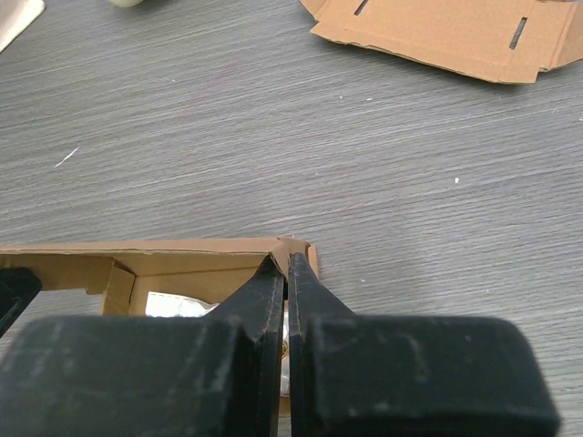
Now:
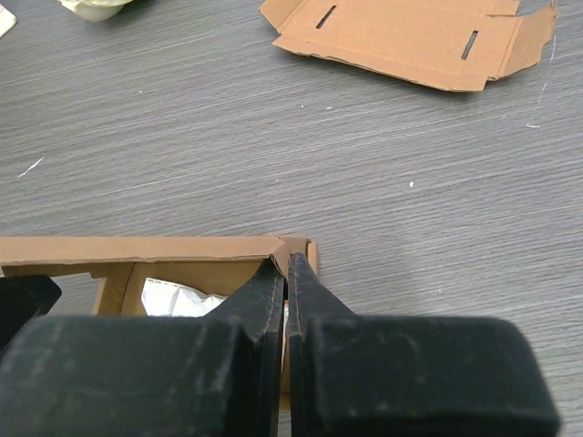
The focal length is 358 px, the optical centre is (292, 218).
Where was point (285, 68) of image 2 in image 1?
[322, 57]
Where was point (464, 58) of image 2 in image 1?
[512, 47]
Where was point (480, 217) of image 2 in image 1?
[529, 215]
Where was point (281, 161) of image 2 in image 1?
[320, 154]
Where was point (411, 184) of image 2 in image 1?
[456, 180]
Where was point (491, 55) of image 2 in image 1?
[542, 43]
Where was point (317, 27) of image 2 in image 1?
[355, 14]
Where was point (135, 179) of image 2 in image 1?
[171, 171]
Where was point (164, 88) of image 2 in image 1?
[197, 77]
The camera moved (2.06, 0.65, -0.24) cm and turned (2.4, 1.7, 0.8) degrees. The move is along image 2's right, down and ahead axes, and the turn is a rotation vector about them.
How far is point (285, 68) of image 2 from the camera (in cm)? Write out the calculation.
Same point in image 1: (322, 57)
Lens distortion: small
With the camera's turn undone = (322, 57) rotated by (-2.4, -1.7, -0.8) degrees = (309, 75)
Disparity in x = 309 - 285 = 24 px
Pixels from centre = 309 - 292 = 17 px
Depth = (focal length × move right - pixels from centre × move ahead) / disparity = (358 × 2.06 - 17 × (-0.24)) / 24 = (737.48 - (-4.08)) / 24 = 741.56 / 24 = 30.9 cm
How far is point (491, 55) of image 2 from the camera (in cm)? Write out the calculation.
Same point in image 1: (542, 43)
Lens distortion: small
With the camera's turn undone = (542, 43) rotated by (-2.4, -1.7, -0.8) degrees = (520, 61)
Disparity in x = 520 - 491 = 29 px
Pixels from centre = 520 - 292 = 228 px
Depth = (focal length × move right - pixels from centre × move ahead) / disparity = (358 × 2.06 - 228 × (-0.24)) / 29 = (737.48 - (-54.72)) / 29 = 792.2 / 29 = 27.3 cm
